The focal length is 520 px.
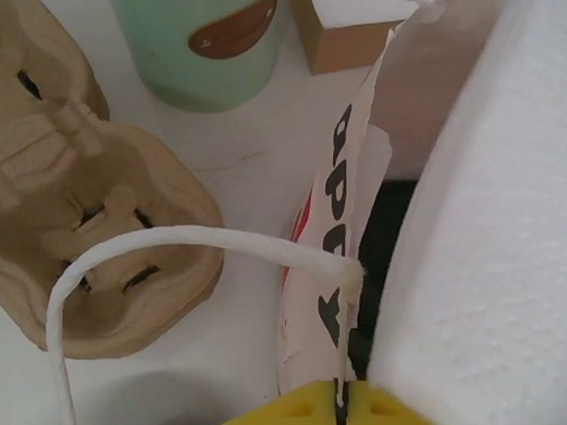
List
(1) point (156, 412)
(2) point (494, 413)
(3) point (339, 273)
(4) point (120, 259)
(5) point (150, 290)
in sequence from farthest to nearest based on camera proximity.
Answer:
(1) point (156, 412) > (4) point (120, 259) > (5) point (150, 290) > (3) point (339, 273) > (2) point (494, 413)

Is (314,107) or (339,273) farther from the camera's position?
(314,107)

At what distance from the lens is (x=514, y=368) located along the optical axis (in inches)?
2.82

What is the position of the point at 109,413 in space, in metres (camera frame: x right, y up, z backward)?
(-0.105, -0.122, -0.319)

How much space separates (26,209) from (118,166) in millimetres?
49

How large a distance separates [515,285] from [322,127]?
12.34 inches

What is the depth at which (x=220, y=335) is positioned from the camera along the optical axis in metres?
0.335

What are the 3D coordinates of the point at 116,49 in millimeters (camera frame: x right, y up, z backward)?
(-121, 120, -390)

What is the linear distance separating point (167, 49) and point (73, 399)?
216 millimetres

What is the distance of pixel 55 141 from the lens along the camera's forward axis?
267 mm

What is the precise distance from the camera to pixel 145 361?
32.9 centimetres

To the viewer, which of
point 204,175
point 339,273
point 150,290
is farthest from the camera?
point 204,175

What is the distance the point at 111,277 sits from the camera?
29.1cm

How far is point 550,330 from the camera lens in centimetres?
7.3

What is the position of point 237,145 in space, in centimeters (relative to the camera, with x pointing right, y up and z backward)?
(-3.2, 4.8, -37.3)

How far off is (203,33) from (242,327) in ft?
0.593

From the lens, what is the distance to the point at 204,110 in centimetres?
37.6

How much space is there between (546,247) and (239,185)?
0.297 meters

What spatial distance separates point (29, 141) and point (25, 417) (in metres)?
0.167

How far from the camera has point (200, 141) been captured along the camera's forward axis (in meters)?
0.373

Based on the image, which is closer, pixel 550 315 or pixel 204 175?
pixel 550 315

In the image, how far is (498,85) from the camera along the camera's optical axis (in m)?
0.093
